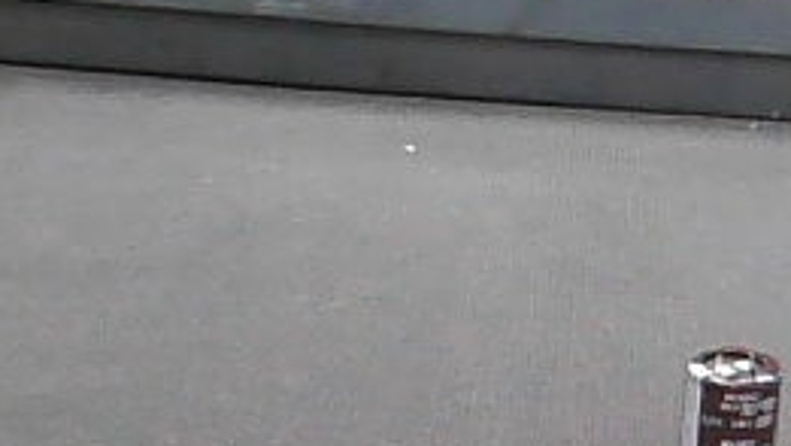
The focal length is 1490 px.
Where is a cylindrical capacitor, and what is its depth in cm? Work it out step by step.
Pixel: (731, 426)
Opposite edges: (682, 423), (776, 428)
Span in the image = sqrt((776 - 682)**2 + (428 - 423)**2) = 94 px
Real span ~ 2.9 cm
Depth = focal length * real span / span in the image = 1490 * 2.9 / 94 = 46.0 cm
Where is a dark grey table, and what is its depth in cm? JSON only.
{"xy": [40, 426], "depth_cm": 49.0}
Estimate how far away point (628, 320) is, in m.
0.602
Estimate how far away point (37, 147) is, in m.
0.760
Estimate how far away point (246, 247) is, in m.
0.651
